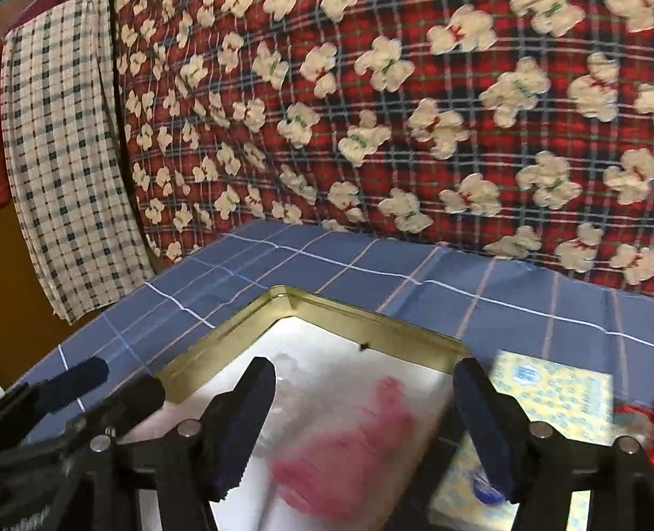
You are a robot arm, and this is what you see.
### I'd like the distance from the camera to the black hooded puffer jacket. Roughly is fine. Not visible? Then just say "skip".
skip

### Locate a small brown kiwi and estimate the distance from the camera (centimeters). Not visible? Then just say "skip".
skip

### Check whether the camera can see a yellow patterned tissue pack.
Yes.

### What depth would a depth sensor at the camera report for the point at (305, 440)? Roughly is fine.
21 centimeters.

